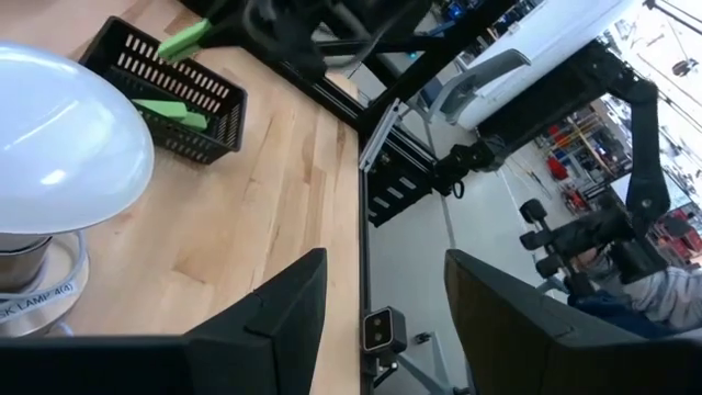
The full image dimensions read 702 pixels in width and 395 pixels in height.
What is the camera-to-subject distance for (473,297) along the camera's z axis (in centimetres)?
8.6

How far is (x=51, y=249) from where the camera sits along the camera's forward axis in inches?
9.73

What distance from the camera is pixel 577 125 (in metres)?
4.659

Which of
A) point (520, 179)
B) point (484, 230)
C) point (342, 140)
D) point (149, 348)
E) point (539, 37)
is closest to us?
point (149, 348)

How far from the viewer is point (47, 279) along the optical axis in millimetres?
239

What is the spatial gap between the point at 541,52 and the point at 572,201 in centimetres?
206.5

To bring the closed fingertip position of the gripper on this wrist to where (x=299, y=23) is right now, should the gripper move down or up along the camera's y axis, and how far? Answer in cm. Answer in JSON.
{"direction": "up", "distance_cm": 17.2}

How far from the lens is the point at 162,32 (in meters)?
0.482

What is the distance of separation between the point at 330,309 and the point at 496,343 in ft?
1.204

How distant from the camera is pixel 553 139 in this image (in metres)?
4.841

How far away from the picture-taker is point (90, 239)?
28.8 centimetres

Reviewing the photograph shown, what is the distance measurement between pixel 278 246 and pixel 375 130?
0.350 meters

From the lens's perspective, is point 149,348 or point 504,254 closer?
point 149,348

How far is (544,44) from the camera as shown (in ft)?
11.521

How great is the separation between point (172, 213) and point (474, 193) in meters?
3.390

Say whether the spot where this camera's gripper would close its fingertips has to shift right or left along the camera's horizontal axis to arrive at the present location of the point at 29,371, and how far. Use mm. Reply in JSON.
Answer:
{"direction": "left", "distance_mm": 43}

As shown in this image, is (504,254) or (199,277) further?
(504,254)

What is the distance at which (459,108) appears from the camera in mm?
2420

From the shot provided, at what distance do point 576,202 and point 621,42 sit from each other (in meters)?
1.923

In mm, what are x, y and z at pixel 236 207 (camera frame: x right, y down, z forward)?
(-136, 8, 408)

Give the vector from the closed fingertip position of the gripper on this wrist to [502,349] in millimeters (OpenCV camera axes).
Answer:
(21, 12, -37)

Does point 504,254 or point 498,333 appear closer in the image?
point 498,333

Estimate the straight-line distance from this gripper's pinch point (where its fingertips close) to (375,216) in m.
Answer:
0.768

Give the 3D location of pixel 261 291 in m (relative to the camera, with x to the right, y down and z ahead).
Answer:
(-0.020, 0.019, 0.076)

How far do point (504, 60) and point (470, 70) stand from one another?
0.214 meters

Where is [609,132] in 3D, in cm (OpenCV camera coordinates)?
(319.5, -85.8, 440.0)

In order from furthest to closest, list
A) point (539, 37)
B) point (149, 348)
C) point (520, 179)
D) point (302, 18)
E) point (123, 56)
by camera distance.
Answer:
point (520, 179) > point (539, 37) > point (123, 56) > point (302, 18) > point (149, 348)
